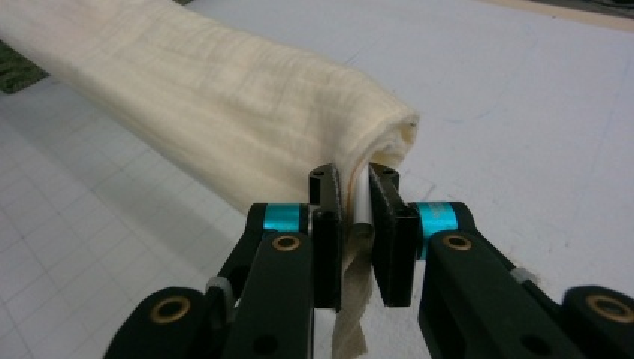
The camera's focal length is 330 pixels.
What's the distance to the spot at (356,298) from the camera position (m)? ~0.096 m
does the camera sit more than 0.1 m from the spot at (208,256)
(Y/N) Y
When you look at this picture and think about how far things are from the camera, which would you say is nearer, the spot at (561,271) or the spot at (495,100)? the spot at (561,271)
